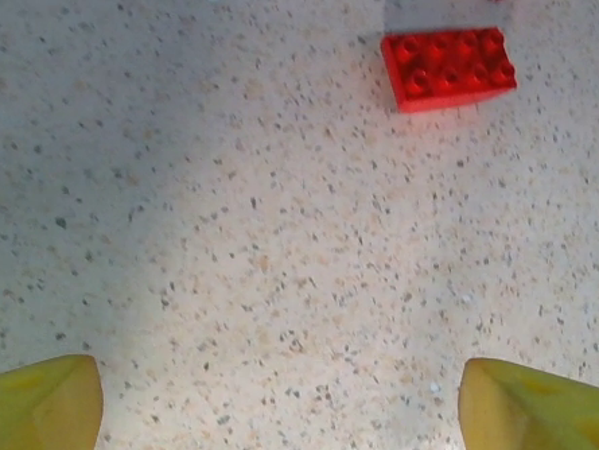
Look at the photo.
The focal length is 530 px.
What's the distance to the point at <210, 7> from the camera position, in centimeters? roughly 22.0 centimeters
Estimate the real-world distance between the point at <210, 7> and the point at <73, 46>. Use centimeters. roughly 6.1 centimeters
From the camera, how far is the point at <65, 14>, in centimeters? roughly 19.8 centimeters
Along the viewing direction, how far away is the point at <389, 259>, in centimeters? roughly 22.9 centimeters
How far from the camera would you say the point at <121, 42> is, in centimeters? roughly 20.4 centimeters
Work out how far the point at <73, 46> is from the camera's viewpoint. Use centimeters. roughly 19.7 centimeters
